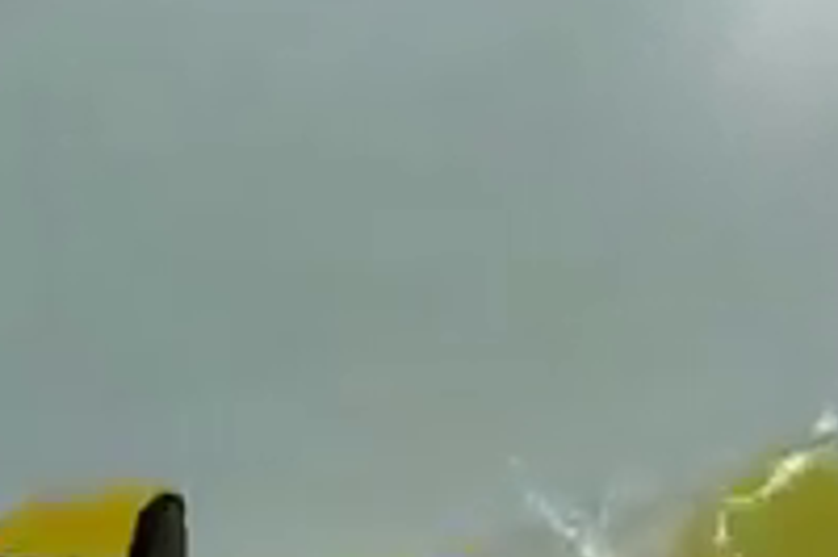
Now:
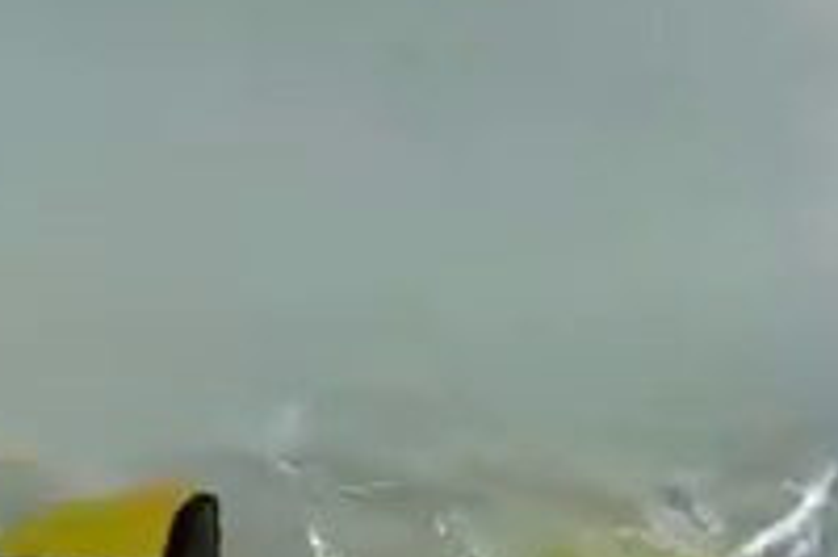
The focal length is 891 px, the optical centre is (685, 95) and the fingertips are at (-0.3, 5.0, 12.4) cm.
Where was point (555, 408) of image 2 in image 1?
[680, 441]
